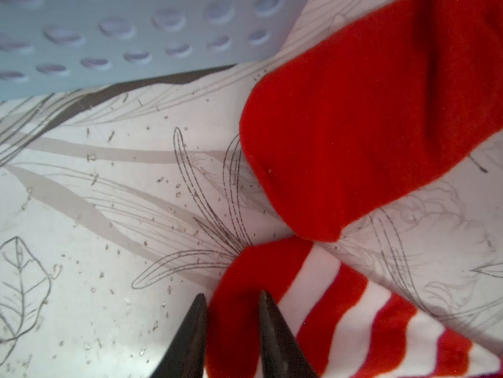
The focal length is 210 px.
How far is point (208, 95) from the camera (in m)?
0.10
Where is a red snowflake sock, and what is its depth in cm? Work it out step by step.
Position in the image: (364, 118)
Edges: (356, 21), (447, 171)
Size in the image = √((447 - 356)² + (171 - 21)²) = 175 px
Actual size ≈ 7.9 cm
Depth = focal length · actual size / size in the image = 210 · 7.9 / 175 = 9.5 cm
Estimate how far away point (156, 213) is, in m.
0.10
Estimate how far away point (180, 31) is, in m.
0.07
